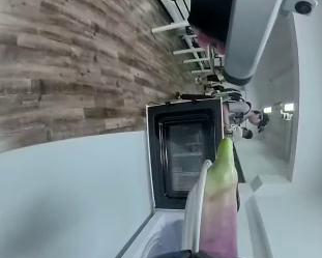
From the camera, how far is the point at column 147, row 161? Answer in cm.
=> 54.0
What distance separates the eggplant seen at column 221, row 209 from the camera? Answer in cm.
=> 10.6
Can you tell how far the point at column 84, row 158 is from the camera? Answer in cm.
=> 30.5
The point at column 89, row 92 is it farther from camera than the point at column 260, row 70? (yes/no)
=> No.
Tell me the distance between the camera and the point at column 301, row 149. Answer in cm.
=> 184.5
Please determine how far apart the eggplant seen at column 221, row 209 and the point at column 89, row 92 are. Answer in cm.
=> 144.7
Please tell me the depth of the point at column 169, row 188 as seen from the camera. Answer in cm.
=> 50.1
what is distance of the point at column 178, row 37 to the camera
Answer in cm.
=> 416.0
